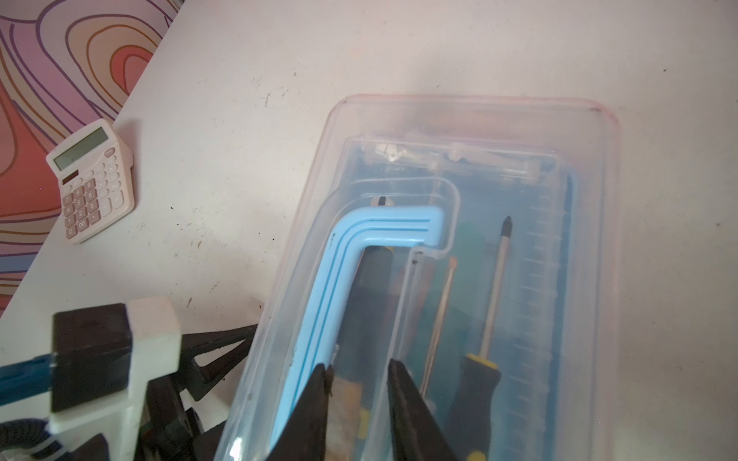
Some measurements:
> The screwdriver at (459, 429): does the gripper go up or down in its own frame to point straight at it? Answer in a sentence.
In the gripper's frame, the vertical direction toward the screwdriver at (459, 429) is down.
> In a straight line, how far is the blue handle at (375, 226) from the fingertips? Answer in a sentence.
The blue handle at (375, 226) sits 7 cm from the gripper's fingertips.
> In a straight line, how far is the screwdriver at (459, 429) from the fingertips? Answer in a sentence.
The screwdriver at (459, 429) sits 15 cm from the gripper's fingertips.
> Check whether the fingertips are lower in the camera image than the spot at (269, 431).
No.
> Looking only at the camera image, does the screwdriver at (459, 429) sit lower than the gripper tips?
Yes.
